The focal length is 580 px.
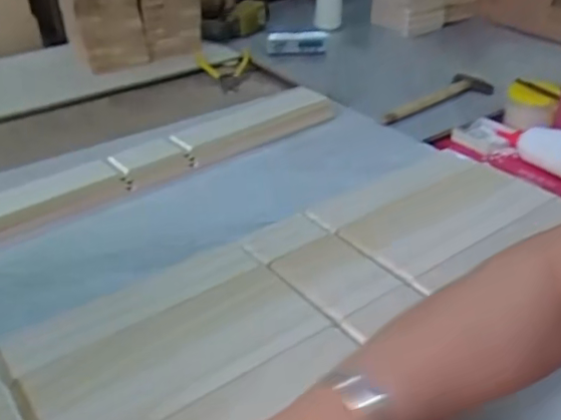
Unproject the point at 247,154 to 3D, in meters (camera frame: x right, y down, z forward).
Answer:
(-0.049, -0.081, 0.856)

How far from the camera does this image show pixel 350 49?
127.9 centimetres

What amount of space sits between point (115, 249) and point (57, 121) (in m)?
0.454

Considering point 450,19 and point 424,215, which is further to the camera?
point 450,19

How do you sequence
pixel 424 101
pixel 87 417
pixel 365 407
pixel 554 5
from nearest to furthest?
1. pixel 365 407
2. pixel 87 417
3. pixel 424 101
4. pixel 554 5

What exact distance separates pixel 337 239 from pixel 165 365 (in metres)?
0.255

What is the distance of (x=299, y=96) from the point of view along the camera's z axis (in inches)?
37.71

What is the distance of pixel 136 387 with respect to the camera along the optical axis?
1.616ft

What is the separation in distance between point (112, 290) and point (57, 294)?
62mm

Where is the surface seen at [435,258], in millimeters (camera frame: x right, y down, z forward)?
(168, 53, 642)

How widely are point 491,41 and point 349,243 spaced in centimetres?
86.7

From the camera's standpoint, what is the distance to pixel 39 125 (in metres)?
0.995

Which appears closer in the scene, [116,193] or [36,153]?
[116,193]

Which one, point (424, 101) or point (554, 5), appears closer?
point (424, 101)

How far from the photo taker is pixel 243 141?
2.808 ft

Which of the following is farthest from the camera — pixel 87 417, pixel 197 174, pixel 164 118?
pixel 164 118

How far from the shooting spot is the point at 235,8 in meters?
1.311

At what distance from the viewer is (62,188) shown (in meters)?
0.761

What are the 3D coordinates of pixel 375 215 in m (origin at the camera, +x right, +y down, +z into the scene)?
(0.115, 0.006, 0.711)

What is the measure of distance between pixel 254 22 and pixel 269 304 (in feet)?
3.070

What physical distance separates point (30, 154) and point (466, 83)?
78.6 centimetres

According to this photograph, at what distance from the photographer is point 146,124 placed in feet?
3.677

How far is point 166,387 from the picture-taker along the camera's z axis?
49.2cm
